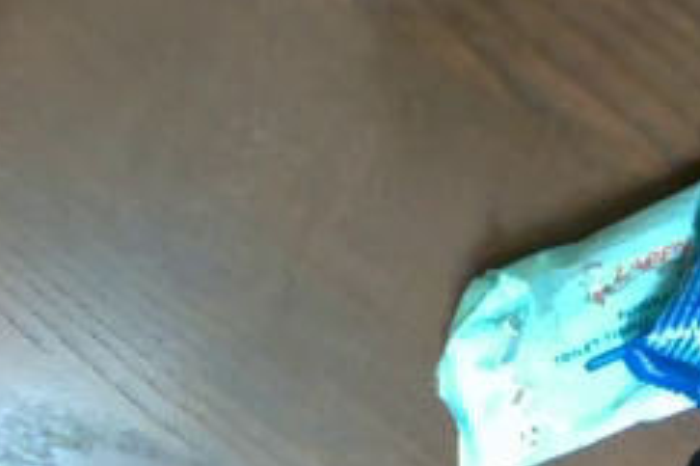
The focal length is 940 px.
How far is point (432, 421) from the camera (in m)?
0.362
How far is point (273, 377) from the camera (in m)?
0.366
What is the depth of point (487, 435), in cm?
33.1
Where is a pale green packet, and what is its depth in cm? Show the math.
Location: (539, 386)
Endpoints: (549, 250), (624, 425)
Apparent size = √((624 - 549)² + (425 - 250)²) = 190 px
Real size ≈ 6.5 cm
Depth = focal length × real size / apparent size = 940 × 6.5 / 190 = 32.2 cm
